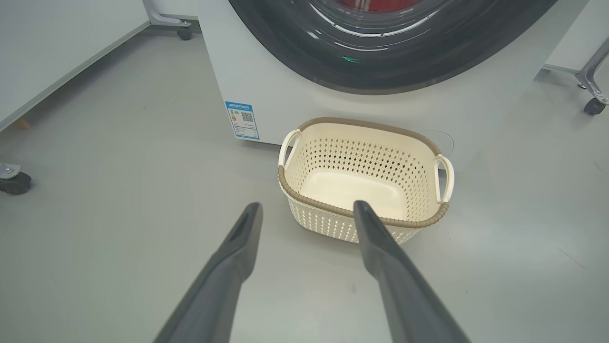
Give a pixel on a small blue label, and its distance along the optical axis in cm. 242,119, 55.4 cm
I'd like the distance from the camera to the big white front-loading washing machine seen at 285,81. 45.3 cm.
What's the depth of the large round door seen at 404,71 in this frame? 35.6 cm.
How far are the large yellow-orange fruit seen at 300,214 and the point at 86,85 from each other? No large yellow-orange fruit in this image.
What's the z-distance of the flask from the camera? No flask in view.
